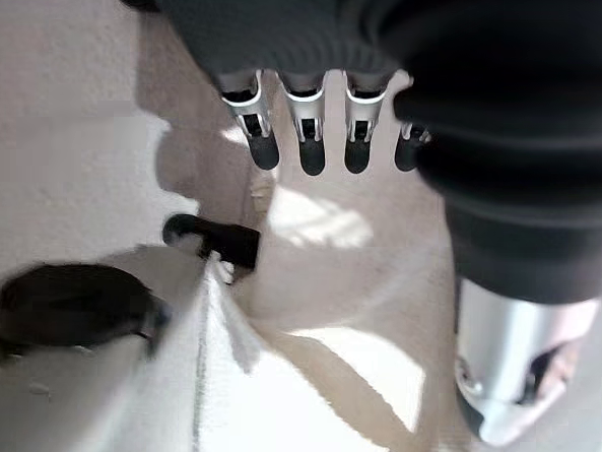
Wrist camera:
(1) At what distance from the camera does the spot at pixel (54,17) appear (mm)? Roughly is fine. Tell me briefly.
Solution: Maybe 597 millimetres.
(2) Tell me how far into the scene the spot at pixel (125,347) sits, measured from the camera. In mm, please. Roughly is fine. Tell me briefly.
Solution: 141 millimetres or so.
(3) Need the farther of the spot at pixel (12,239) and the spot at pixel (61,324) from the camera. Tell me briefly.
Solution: the spot at pixel (12,239)
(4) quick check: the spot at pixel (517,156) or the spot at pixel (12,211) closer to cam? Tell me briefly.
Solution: The nearer one is the spot at pixel (517,156).
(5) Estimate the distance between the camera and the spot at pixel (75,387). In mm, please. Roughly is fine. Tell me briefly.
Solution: Close to 115 millimetres.
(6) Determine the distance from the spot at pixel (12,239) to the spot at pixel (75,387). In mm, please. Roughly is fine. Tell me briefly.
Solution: 676 millimetres
